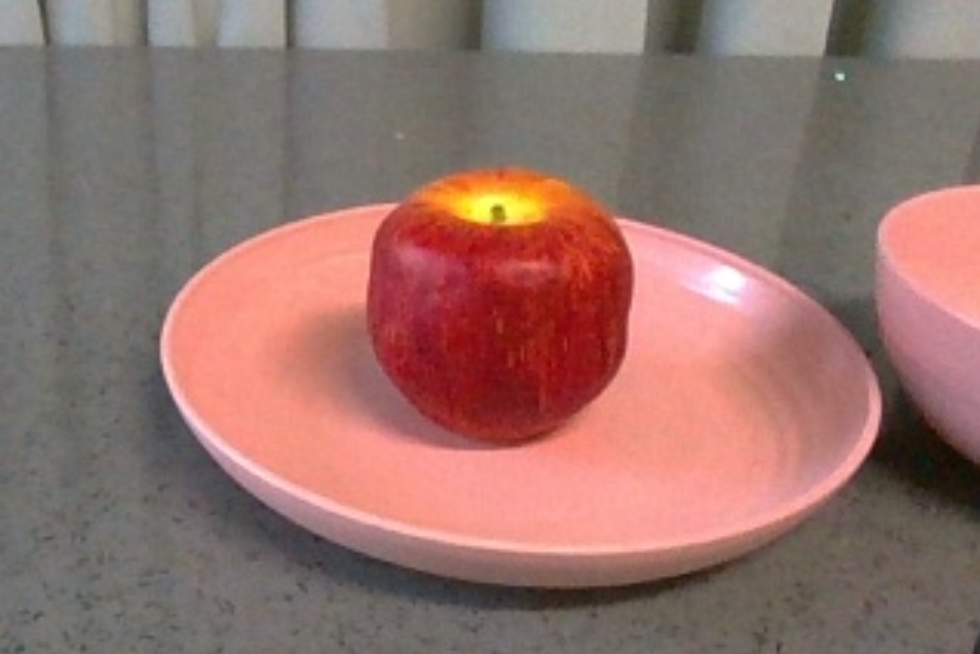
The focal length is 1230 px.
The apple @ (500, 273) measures 2.7 in across.
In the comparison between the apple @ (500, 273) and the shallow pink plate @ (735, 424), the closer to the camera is the apple.
